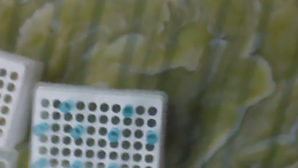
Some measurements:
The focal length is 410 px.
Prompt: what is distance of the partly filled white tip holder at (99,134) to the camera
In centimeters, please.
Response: 34.8 cm

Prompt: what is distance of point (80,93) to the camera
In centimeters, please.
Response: 34.6 cm

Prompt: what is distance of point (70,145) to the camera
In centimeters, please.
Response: 34.9 cm

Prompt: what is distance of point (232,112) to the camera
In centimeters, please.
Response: 41.1 cm

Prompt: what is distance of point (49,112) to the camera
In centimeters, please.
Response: 34.7 cm

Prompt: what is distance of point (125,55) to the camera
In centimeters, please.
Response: 40.5 cm

